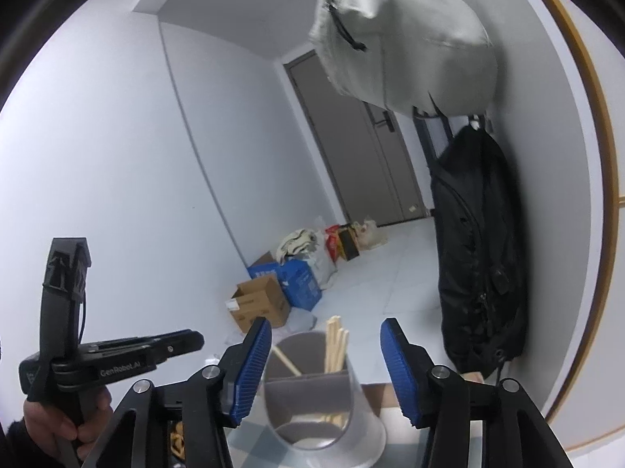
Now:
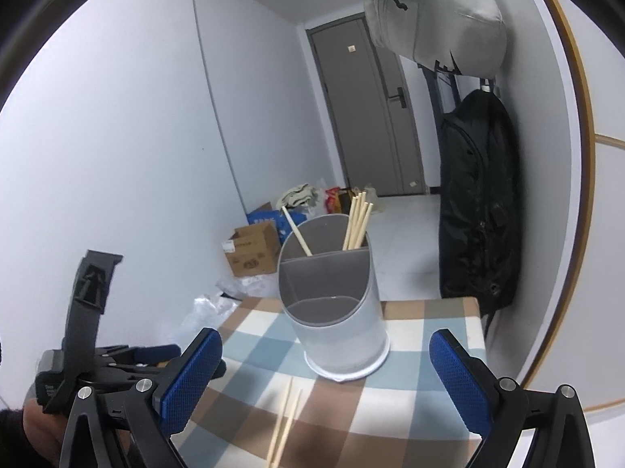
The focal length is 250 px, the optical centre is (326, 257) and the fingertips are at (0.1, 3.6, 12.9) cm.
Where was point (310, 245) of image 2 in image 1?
[294, 362]
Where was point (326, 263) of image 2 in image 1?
[310, 385]
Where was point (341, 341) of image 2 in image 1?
[331, 457]
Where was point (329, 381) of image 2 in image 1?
out of view
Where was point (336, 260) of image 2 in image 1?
[319, 383]
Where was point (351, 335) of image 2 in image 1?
[340, 453]
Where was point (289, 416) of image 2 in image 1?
out of view
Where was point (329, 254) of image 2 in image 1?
[312, 377]
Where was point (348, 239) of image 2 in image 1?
[329, 361]
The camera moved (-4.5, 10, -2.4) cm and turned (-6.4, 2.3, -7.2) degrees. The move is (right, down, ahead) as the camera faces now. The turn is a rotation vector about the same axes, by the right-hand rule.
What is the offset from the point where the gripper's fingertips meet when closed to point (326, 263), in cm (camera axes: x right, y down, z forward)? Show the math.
Match in image 1: (310, 385)
Lens distortion: too large to triangulate
Depth by eye ≈ 28.4 cm
Right of the camera = (x - centre x) × depth / focal length = (326 - 326) × 28.4 / 250 = 0.0 cm
Down from the camera = (y - centre y) × depth / focal length = (263 - 257) × 28.4 / 250 = 0.7 cm
Offset = (right, down, depth) - fingertips = (0.0, 0.7, 28.4) - (0.1, 3.6, 12.9) = (-0.1, -2.9, 15.5) cm
Is that point where the fingertips would close? no
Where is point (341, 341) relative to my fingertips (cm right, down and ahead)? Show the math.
Match in image 1: (331, 457)
Lens distortion: too large to triangulate
Depth by eye ≈ 24.8 cm
Right of the camera ≈ 1.5 cm
Down from the camera ≈ 8.6 cm
Offset = (right, down, depth) - fingertips = (1.5, 8.6, 24.8) - (0.1, 3.6, 12.9) = (1.4, 5.0, 11.9) cm
Is that point where the fingertips would close? no
